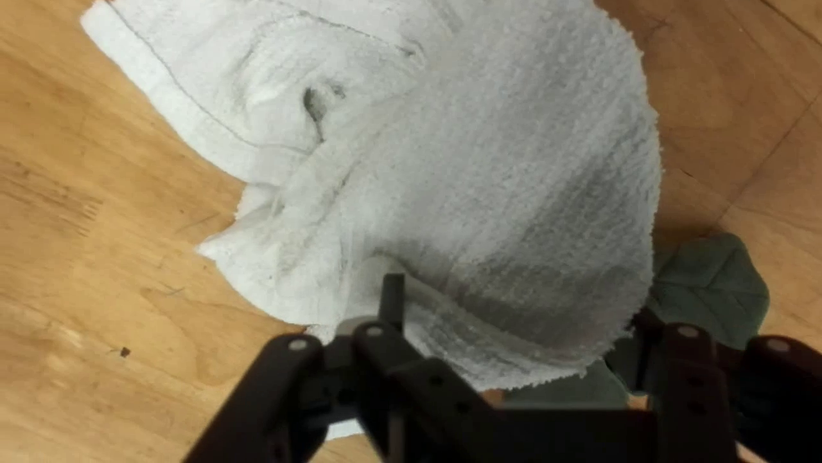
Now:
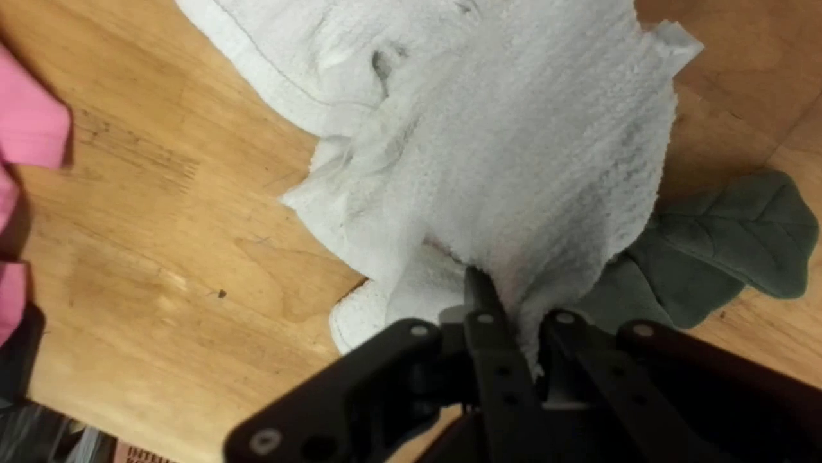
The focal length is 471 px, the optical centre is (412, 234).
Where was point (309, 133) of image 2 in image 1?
[234, 177]
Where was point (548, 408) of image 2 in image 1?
on the gripper
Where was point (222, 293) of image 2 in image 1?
[125, 351]
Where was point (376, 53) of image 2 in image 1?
[308, 90]
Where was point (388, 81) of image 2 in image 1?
[322, 124]
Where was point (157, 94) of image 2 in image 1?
[54, 122]
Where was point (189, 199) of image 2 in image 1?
[89, 242]
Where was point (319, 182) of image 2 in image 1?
[245, 232]
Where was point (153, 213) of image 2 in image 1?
[43, 258]
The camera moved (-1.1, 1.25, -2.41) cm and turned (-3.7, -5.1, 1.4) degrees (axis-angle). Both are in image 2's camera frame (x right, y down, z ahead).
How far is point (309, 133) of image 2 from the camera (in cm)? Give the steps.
Match in image 1: (234, 177)
Lens distortion: small
With the camera's turn undone = (234, 177) rotated by (3.7, 5.1, -1.4) degrees = (277, 152)
Parallax in x = 277 - 309 = -32 px
Pixels from centre = 277 - 412 = -135 px
Depth = (focal length * move right - pixels from centre * move ahead) / parallax = (471 * (-1.1) - (-135) * (-2.41)) / (-32) = (-518.1 - 325.35) / (-32) = -843.45 / (-32) = 26.4 cm
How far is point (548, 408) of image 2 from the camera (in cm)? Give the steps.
Match in image 1: it moves with the camera, so can't triangulate
Depth by eye ≈ 9.5 cm
